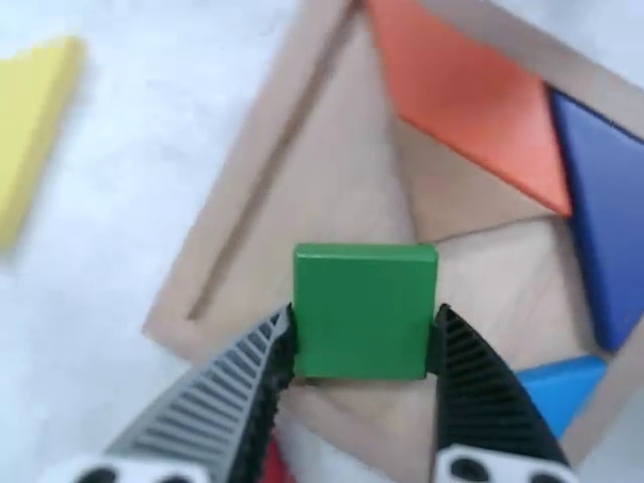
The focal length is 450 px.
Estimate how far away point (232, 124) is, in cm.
12.8
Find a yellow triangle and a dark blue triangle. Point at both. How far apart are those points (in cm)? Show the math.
Yellow triangle: pixel (30, 131), depth ≈ 12.2 cm
Dark blue triangle: pixel (604, 212), depth ≈ 11.5 cm
Difference across the image ≈ 15.1 cm
Depth difference = 12.2 − 11.5 = 0.7 cm
Total distance = √(difference across the image² + depth difference²) = √(15.1² + 0.7²) = 15.1 cm
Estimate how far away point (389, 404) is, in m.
0.13
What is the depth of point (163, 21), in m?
0.13
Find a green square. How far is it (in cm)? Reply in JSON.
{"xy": [366, 313], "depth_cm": 11.5}
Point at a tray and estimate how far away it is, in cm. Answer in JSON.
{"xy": [231, 231], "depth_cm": 12.9}
